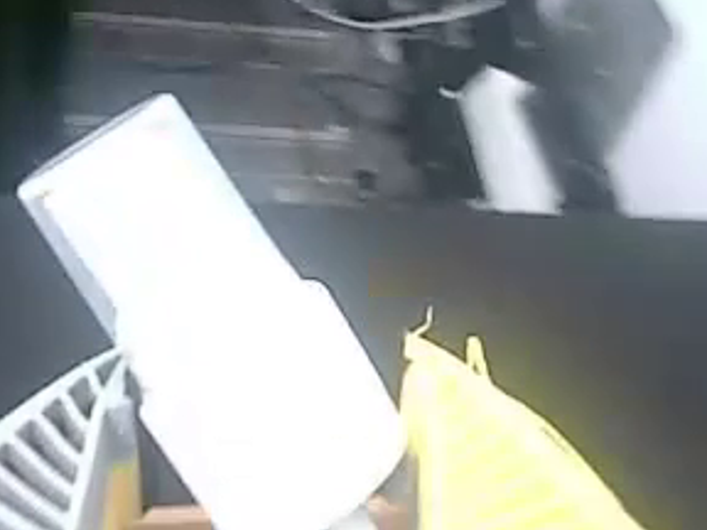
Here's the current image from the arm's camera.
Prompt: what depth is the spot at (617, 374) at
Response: around 53.1 cm

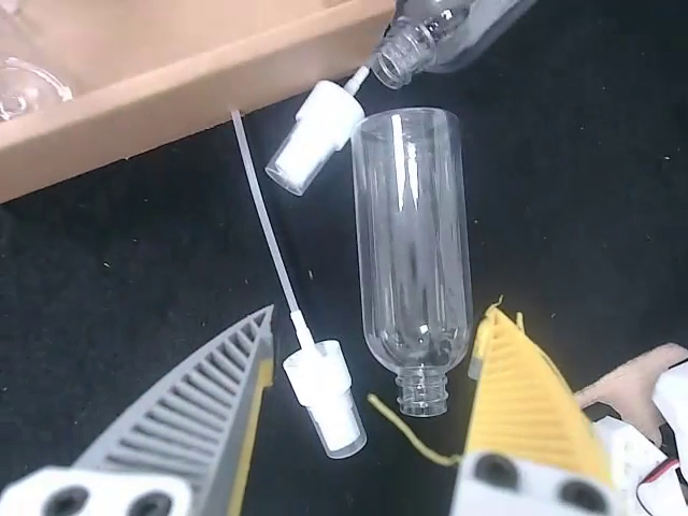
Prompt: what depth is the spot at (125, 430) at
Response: around 8.6 cm

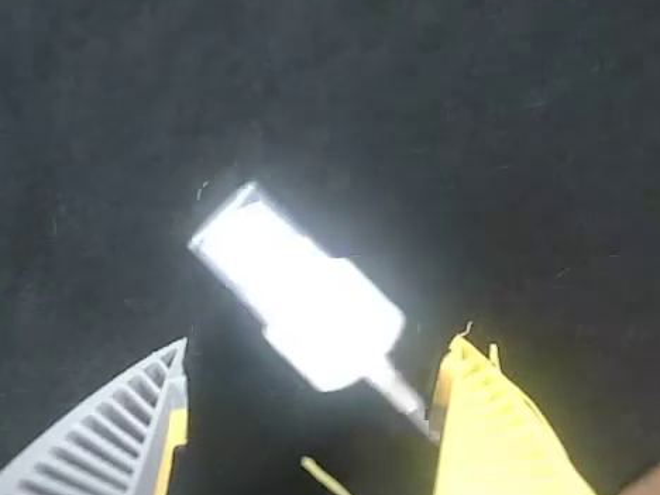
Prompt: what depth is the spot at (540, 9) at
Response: around 15.5 cm

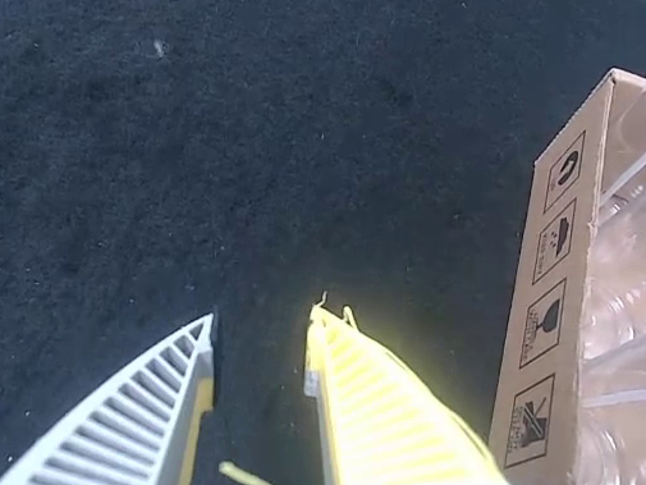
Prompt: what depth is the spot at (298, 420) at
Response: around 18.3 cm

